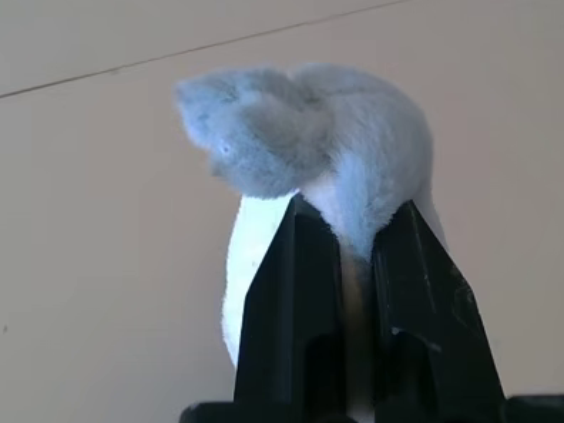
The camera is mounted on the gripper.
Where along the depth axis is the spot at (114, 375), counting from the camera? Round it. 0.21 metres.
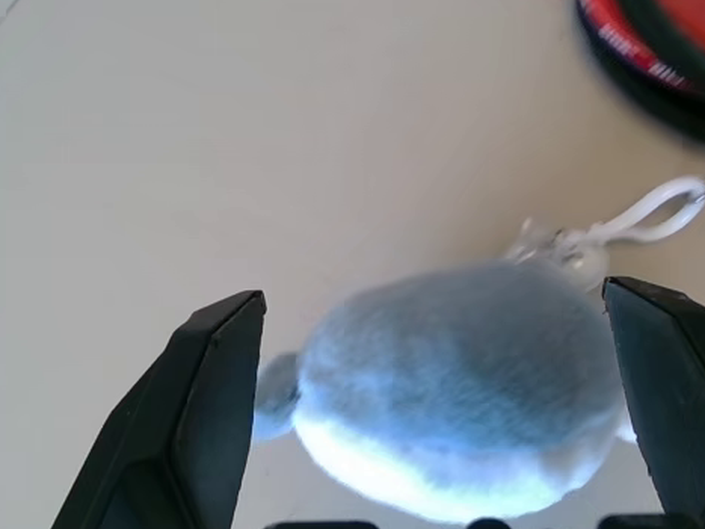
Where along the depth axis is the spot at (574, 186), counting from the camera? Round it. 0.21 metres.
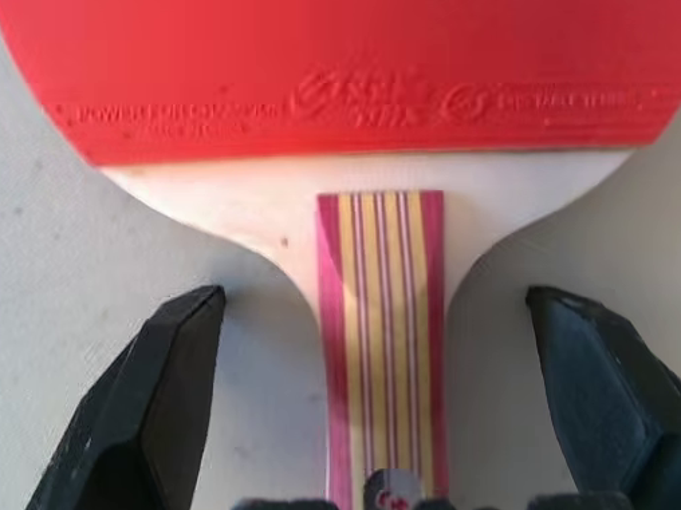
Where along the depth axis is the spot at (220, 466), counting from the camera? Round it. 0.12 metres.
